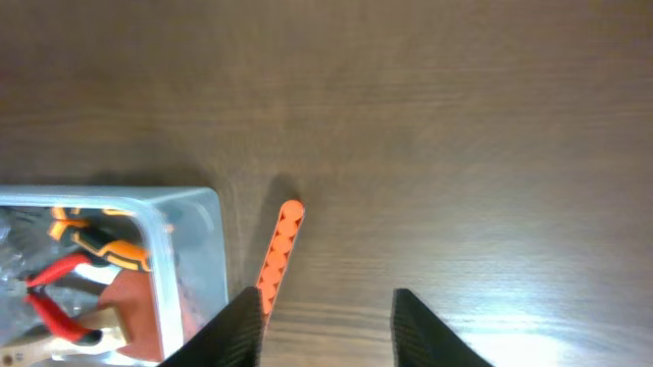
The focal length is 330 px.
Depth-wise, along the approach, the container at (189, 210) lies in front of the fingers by 0.153 m.
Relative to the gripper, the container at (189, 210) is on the left.
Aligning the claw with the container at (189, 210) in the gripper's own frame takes 0.106 m left and 0.056 m down.
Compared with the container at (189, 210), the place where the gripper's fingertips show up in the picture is lower.
